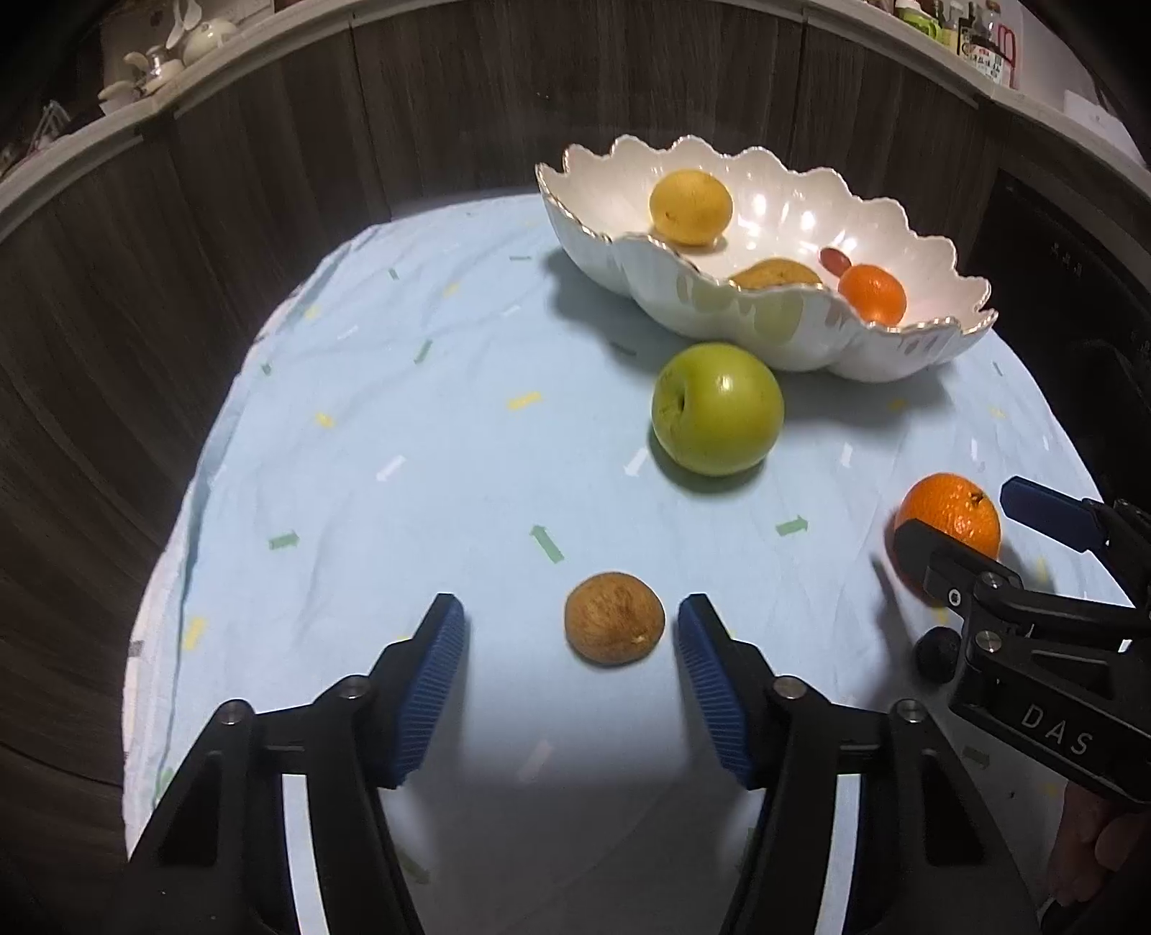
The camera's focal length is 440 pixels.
(1) I'm curious how wide the small brown fruit at (613, 618) is.
Solution: Approx. 3cm.
(2) Please report the distance between the lens and the small brown fruit at (613, 618).
Solution: Approx. 11cm.
(3) Compare the depth of the orange at (869, 287) and the white scalloped bowl. Which is farther?
Solution: The white scalloped bowl.
